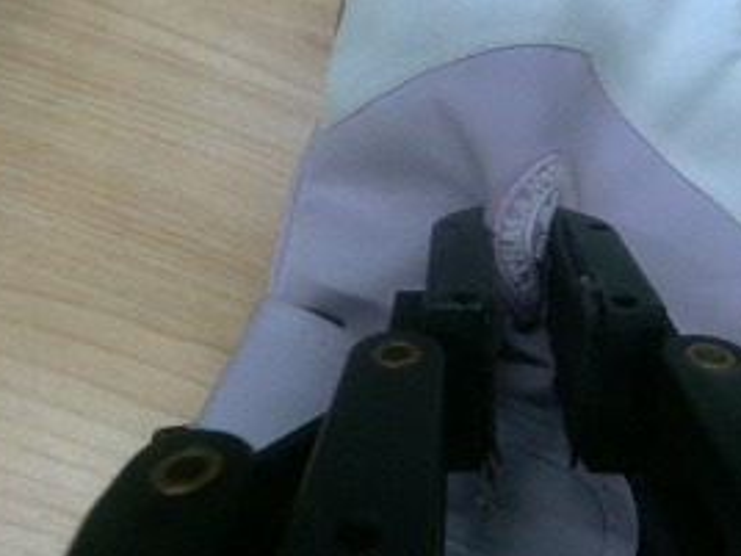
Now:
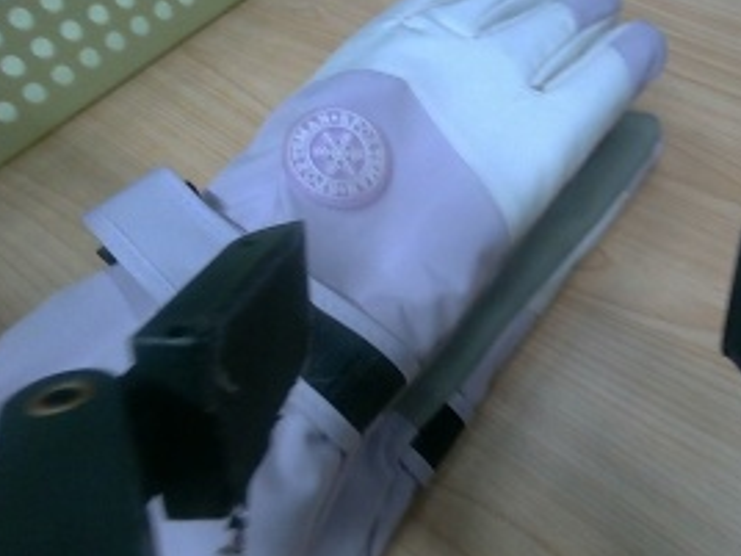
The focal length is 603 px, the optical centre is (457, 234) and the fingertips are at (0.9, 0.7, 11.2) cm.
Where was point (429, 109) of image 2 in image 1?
[623, 105]
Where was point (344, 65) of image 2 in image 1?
[471, 27]
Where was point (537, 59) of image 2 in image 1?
out of view
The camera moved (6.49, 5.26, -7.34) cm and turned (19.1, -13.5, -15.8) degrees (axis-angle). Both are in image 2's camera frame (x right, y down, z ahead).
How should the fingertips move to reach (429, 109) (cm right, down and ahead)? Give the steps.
Same point in image 1: (623, 105)
Lens distortion: small
With the camera's turn undone = (623, 105) rotated by (-19.1, 13.5, 15.8) degrees = (792, 380)
Parallax in x = 792 - 429 = 363 px
Pixels from centre = 792 - 457 = 335 px
Depth = (focal length · move right - pixels from centre · move ahead) / parallax = (603 · 6.49 - 335 · (-7.34)) / 363 = (3913.47 - (-2458.9)) / 363 = 6372.37 / 363 = 17.6 cm
Right of the camera = (x - centre x) · depth / focal length = (429 - 457) · 17.6 / 603 = -0.8 cm
Down from the camera = (y - centre y) · depth / focal length = (109 - 234) · 17.6 / 603 = -3.6 cm
From the fingertips = (right, down, depth) - fingertips = (-0.8, -3.6, 17.6) - (0.9, 0.7, 11.2) = (-1.7, -4.3, 6.4) cm
Between the fingers? no
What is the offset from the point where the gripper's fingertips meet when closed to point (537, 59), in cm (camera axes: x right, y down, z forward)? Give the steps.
Same point in image 1: out of view, so can't triangulate
Estimated depth ≈ 18.7 cm
Right of the camera = (x - centre x) · depth / focal length = (537 - 457) · 18.7 / 603 = 2.5 cm
Down from the camera = (y - centre y) · depth / focal length = (59 - 234) · 18.7 / 603 = -5.4 cm
From the fingertips = (right, down, depth) - fingertips = (2.5, -5.4, 18.7) - (0.9, 0.7, 11.2) = (1.6, -6.1, 7.5) cm
Between the fingers? no
